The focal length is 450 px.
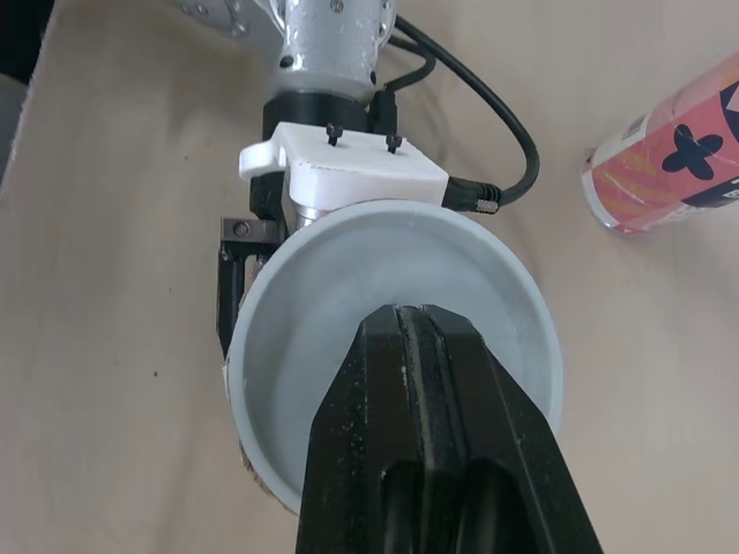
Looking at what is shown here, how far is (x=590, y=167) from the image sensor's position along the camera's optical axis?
0.275 metres

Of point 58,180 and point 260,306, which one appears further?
point 58,180

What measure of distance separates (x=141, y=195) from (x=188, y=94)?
60mm

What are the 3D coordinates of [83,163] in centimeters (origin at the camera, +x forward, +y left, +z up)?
(21.7, 14.0, 5.6)

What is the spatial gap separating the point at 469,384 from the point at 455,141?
22.1cm

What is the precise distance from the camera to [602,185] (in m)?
0.269

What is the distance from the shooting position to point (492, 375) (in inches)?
2.62

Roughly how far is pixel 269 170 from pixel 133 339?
0.107 metres

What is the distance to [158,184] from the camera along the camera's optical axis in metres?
0.223

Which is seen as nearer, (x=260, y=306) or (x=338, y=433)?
(x=338, y=433)

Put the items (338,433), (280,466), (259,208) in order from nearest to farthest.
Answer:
(338,433)
(280,466)
(259,208)

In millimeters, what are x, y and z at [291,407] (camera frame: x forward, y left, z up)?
(93, 17, -27)

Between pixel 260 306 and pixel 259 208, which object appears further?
pixel 259 208

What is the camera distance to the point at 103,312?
0.206 m

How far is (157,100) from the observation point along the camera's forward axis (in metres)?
0.230

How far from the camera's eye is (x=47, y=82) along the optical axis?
0.219 m

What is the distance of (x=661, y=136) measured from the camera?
23.1cm

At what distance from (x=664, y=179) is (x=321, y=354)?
22.6 centimetres

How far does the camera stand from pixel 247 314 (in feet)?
0.280

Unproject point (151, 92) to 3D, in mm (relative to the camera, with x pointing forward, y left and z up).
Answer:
(230, 113, 95)

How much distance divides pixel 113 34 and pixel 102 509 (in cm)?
22.9

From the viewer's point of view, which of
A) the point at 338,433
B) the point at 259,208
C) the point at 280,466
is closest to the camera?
the point at 338,433
